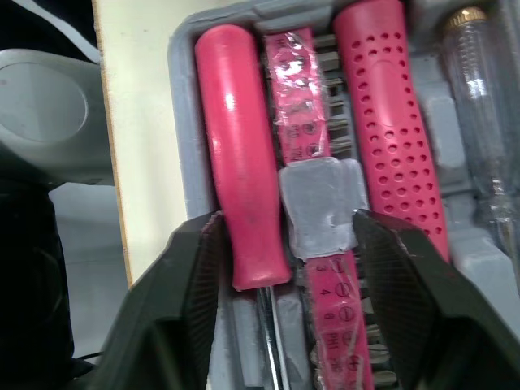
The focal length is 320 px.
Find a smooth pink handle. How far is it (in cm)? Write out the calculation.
Pixel: (228, 62)
Edges: (221, 25), (263, 286)
Apparent span = sqrt((263 - 221)**2 + (286 - 25)**2) = 264 px
Real span ~ 8.7 cm
Distance from the camera = focal length * real span / apparent span = 320 * 8.7 / 264 = 10.5 cm
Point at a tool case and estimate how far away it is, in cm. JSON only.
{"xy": [237, 367], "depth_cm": 10.6}
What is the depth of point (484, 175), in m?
0.103
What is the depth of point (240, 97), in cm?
10.6
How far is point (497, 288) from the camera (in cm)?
9.7
